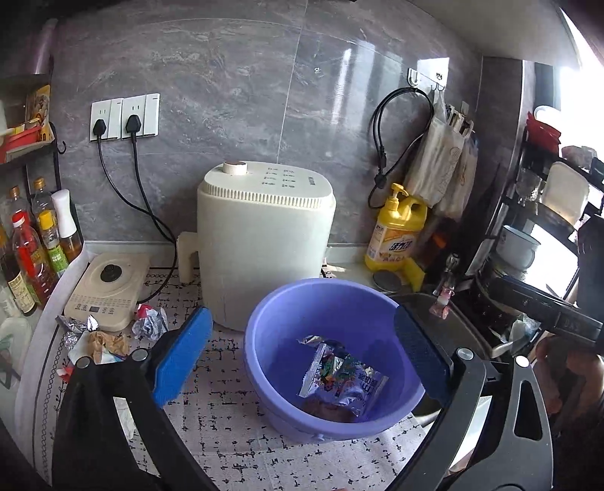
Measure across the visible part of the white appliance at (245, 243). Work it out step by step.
Actual size ~ 18.8 cm
Edge pixels: (195, 232), (321, 262)
Apparent size = sqrt((321 - 195)**2 + (262 - 232)**2) = 130 px
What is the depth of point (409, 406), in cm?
14.7
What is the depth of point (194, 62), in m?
0.312
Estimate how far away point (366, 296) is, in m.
0.286
